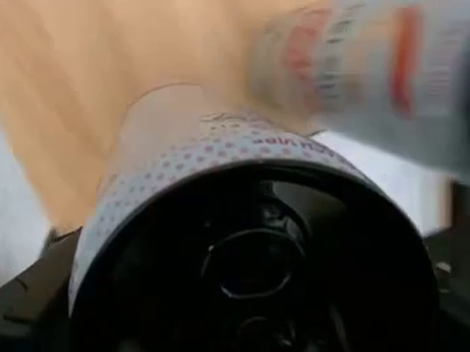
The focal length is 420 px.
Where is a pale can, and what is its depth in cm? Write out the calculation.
Pixel: (251, 238)
Edges: (78, 247), (423, 247)
Size in pixels = 423 - 78 = 345 px
Actual size ≈ 5.7 cm
Distance = focal length × actual size / size in pixels = 420 × 5.7 / 345 = 6.9 cm
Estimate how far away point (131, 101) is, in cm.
23.0
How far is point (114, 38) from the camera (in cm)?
22.1
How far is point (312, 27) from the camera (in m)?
0.157
